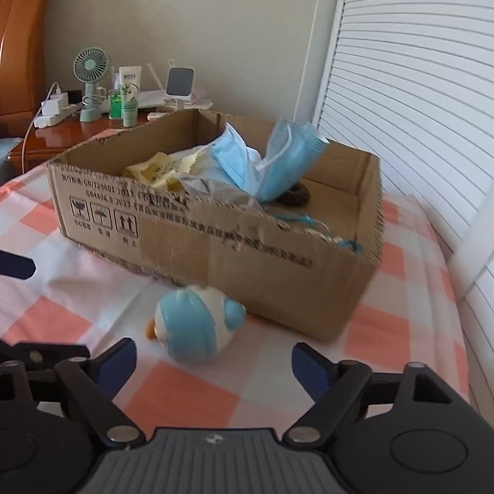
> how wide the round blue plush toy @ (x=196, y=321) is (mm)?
45 mm wide.
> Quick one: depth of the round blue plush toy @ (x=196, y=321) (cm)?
About 16 cm from the camera.
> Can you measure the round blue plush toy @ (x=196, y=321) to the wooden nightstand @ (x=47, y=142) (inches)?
About 26 in apart.
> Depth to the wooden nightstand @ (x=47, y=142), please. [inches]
About 23 in.
